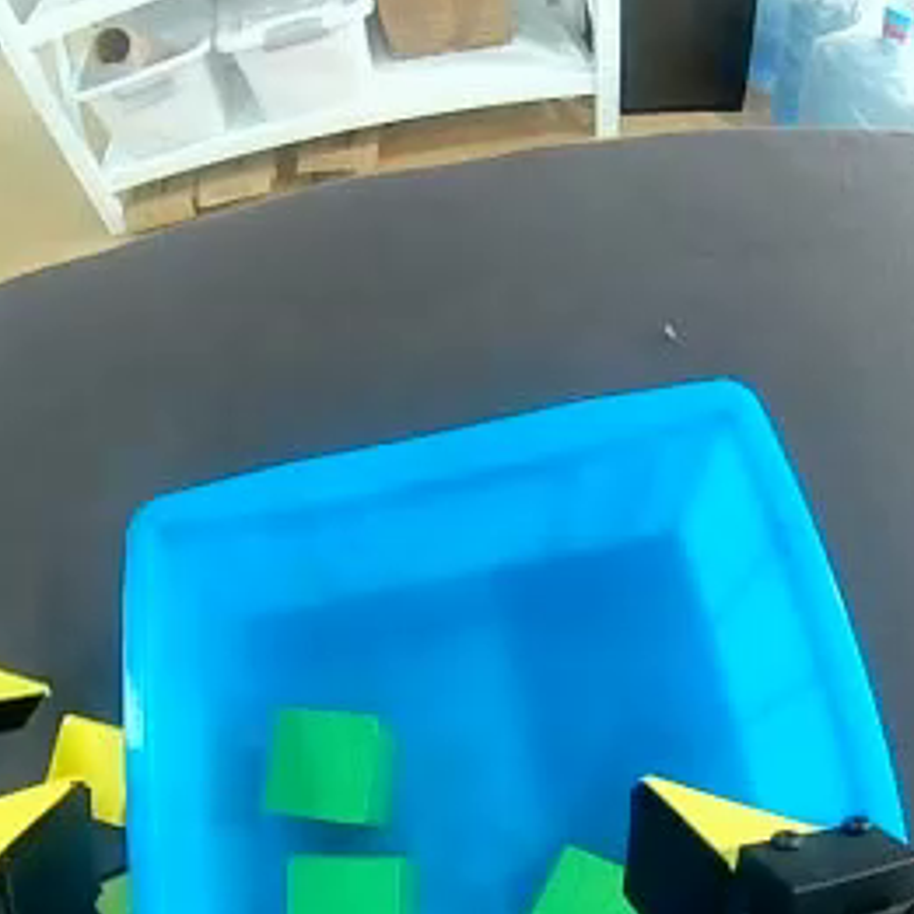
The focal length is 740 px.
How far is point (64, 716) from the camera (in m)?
0.25
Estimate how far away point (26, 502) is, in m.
0.29
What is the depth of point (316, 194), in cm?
34.2
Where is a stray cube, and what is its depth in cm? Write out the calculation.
Position in the image: (330, 768)
Edges: (271, 757), (389, 774)
Span in pixels = √((389 - 271)² + (774 - 757)²) = 119 px
Real span ≈ 3.2 cm
Distance = focal length × real span / span in pixels = 740 × 3.2 / 119 = 19.9 cm
